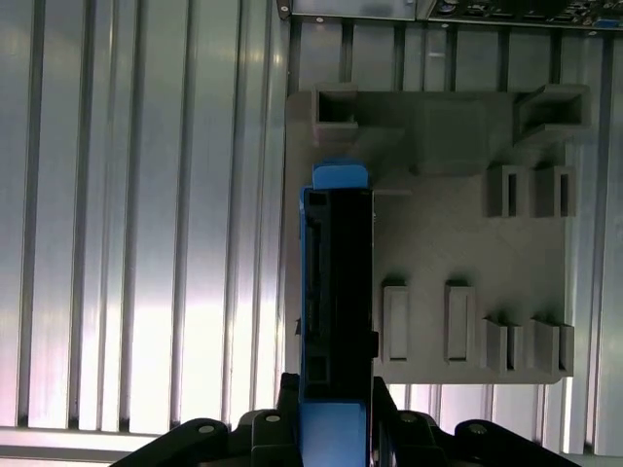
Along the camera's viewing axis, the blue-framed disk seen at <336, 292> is 12.8 centimeters out.
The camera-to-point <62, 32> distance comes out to 29.3 centimeters.
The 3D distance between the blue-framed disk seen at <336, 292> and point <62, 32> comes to 31.4 centimeters.
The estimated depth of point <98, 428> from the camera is 29.9 centimeters.
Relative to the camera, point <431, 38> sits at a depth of 29.0 centimeters.
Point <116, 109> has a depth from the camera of 29.4 centimeters.
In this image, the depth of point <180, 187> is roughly 29.4 centimeters.
